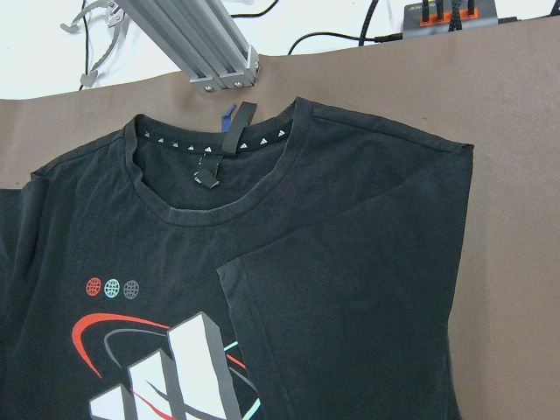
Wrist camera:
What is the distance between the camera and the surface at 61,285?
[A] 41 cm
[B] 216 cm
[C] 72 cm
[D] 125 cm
[A]
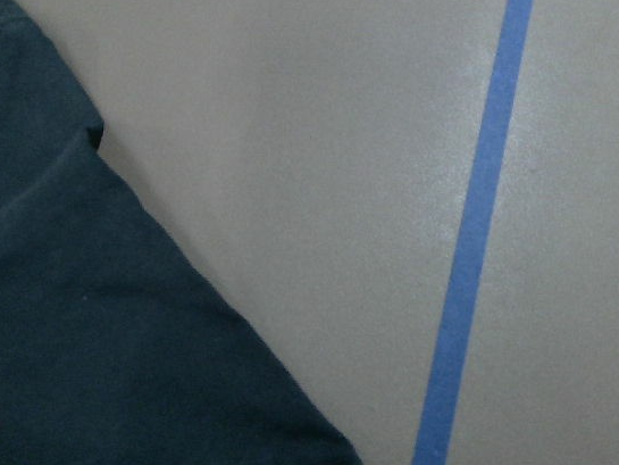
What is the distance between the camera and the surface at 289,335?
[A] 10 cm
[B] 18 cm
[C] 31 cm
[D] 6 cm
[B]
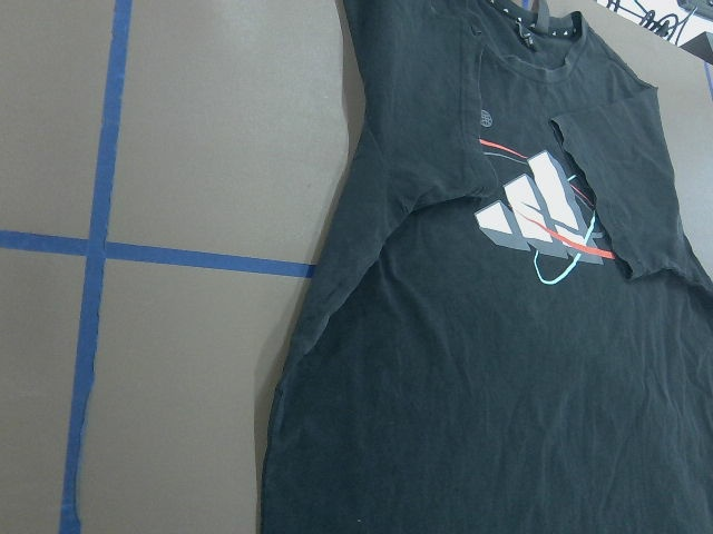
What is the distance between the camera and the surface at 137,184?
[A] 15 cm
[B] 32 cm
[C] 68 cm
[B]
